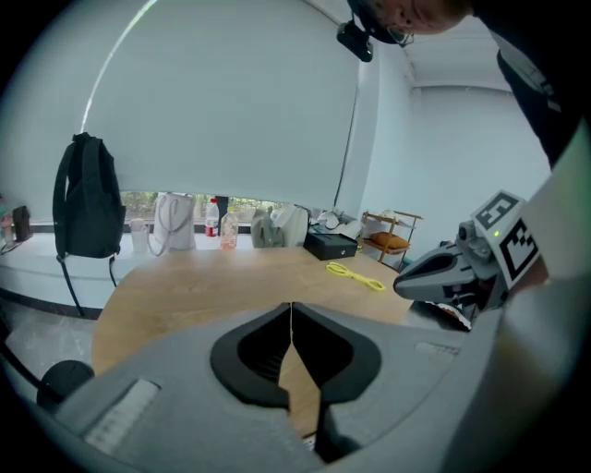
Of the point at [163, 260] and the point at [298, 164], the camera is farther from the point at [298, 164].
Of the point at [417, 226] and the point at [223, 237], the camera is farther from the point at [417, 226].
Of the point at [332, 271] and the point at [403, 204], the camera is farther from the point at [403, 204].
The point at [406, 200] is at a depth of 1522 millimeters.
